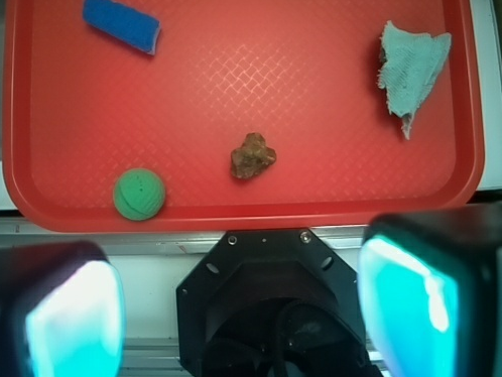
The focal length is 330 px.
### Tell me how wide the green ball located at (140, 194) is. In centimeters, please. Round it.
I'd put it at 4 centimeters.

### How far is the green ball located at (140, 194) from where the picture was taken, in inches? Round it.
Close to 10 inches.

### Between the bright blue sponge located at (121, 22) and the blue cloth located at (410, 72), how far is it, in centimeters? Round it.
Looks like 24 centimeters.

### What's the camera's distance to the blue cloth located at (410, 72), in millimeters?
The camera is 256 millimeters from the blue cloth located at (410, 72).

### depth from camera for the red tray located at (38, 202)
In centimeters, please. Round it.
Roughly 27 centimeters from the viewpoint.

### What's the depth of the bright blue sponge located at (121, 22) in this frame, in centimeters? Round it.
I'd estimate 27 centimeters.

